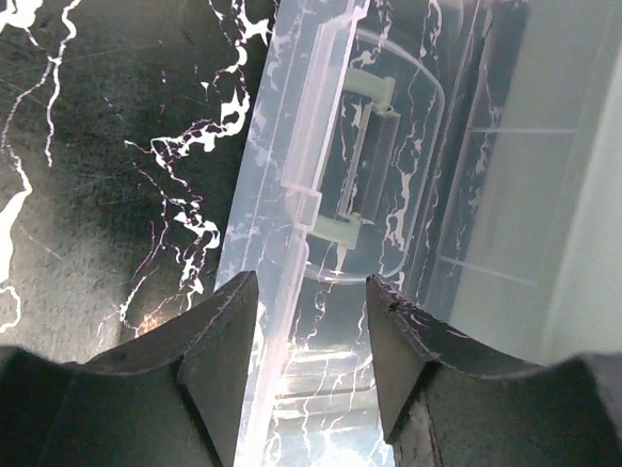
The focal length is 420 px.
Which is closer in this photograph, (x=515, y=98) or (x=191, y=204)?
(x=191, y=204)

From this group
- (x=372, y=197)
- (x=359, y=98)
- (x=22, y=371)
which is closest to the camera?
(x=22, y=371)

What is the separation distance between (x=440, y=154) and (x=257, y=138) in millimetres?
174

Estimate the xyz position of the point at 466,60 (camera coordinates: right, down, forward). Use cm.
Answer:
(12.9, -14.4, 34.0)

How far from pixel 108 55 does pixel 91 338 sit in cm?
14.5

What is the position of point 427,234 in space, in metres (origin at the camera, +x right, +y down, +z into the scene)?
(0.099, 0.000, 0.352)

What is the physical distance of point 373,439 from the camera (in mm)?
363

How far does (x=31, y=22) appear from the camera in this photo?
18.4cm

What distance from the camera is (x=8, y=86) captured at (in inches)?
7.21

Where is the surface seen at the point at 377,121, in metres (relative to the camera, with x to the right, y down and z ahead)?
(0.048, -0.082, 0.301)

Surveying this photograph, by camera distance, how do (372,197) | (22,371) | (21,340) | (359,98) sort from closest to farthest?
(22,371) < (21,340) < (359,98) < (372,197)

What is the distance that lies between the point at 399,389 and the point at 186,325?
5.1 cm

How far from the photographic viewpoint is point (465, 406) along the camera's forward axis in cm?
5.5

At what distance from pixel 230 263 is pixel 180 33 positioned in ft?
0.416

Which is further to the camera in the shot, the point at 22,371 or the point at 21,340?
the point at 21,340

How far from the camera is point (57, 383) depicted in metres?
0.042

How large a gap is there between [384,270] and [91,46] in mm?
243

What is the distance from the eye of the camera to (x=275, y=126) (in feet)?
0.722

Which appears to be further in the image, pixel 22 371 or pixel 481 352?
pixel 481 352

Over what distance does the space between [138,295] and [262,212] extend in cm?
8.7

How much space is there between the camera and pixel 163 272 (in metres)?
0.236

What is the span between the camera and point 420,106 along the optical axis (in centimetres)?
32.1

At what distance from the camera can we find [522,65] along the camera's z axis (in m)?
0.344
